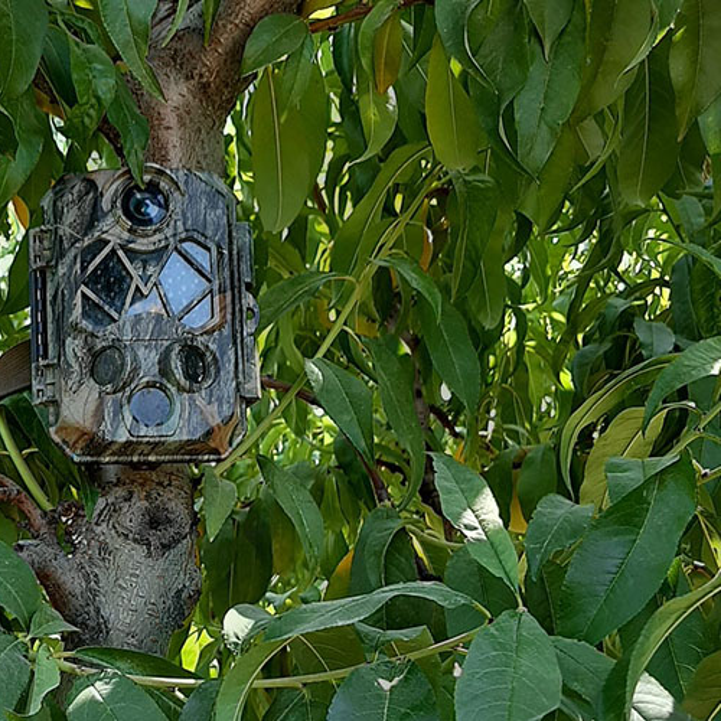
### What's the range from the camera to the trail camera?
[A] 43.6 centimetres [B] 67.2 centimetres [C] 159.2 centimetres [D] 103.4 centimetres
[D] 103.4 centimetres

### From the camera, how far is the green leaf at pixel (359, 607)?
[A] 173.4 centimetres [B] 83.6 centimetres
[B] 83.6 centimetres

### Distance of the spot at (88, 257) from the lens?
[A] 274.9 centimetres [B] 104.0 centimetres [C] 169.1 centimetres [D] 63.9 centimetres
[B] 104.0 centimetres

### Tell me the distance between the camera and the spot at (192, 286).
[A] 185.1 centimetres [B] 104.0 centimetres [C] 329.6 centimetres
[B] 104.0 centimetres

### Between the trail camera at pixel (143, 316) and the green leaf at pixel (359, 607), how far is it?
[A] 24.5 centimetres [B] 41.5 centimetres [C] 14.4 centimetres [D] 8.5 centimetres
[A] 24.5 centimetres

